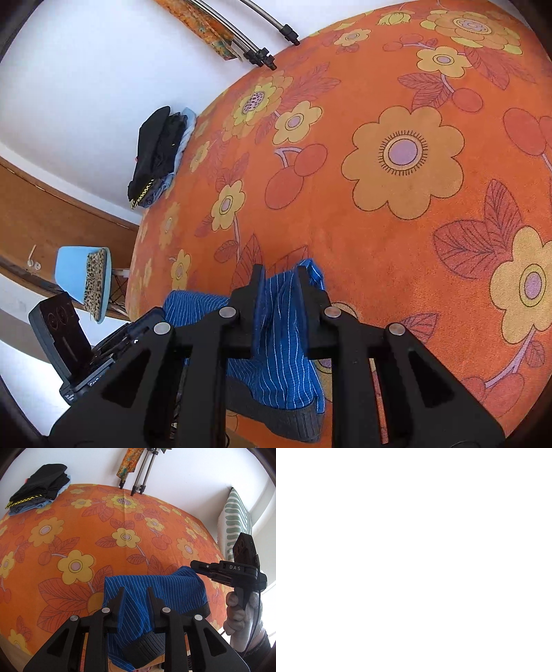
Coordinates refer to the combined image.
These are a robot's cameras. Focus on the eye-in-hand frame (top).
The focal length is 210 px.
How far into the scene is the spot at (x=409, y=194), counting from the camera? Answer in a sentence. The spot at (x=409, y=194) lies at roughly 5.0 inches from the camera.
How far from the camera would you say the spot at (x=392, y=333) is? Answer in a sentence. Relative to the camera, the spot at (x=392, y=333) sits at a depth of 2.4 inches.
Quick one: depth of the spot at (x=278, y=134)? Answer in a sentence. From the look of it, the spot at (x=278, y=134) is 9.9 inches from the camera.
